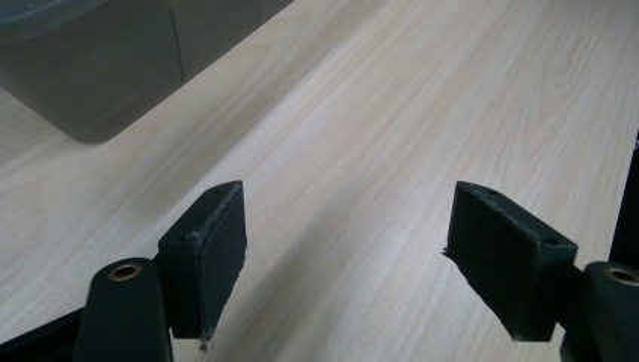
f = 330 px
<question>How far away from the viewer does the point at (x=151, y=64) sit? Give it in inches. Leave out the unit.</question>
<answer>6</answer>
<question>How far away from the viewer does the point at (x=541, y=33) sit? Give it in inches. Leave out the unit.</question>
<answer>10</answer>
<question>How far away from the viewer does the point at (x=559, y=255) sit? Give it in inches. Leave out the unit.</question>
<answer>3</answer>
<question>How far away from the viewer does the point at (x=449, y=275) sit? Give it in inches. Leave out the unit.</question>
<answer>7</answer>
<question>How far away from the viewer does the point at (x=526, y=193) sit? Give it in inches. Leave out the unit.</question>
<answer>8</answer>
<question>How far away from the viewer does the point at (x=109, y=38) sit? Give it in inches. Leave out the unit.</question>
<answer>4</answer>
